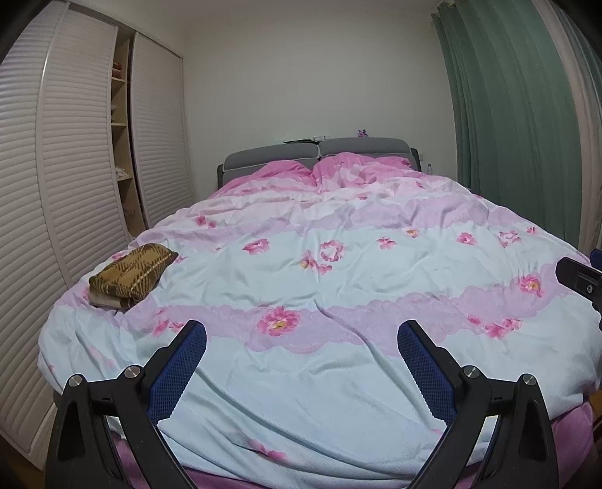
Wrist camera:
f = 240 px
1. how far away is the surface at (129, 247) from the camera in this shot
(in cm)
76.1
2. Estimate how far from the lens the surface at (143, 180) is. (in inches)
60.9
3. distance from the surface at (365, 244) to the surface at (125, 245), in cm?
160.4
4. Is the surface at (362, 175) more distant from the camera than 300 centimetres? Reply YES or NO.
NO
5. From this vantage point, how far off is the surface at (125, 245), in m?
1.355
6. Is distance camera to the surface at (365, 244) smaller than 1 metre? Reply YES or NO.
YES
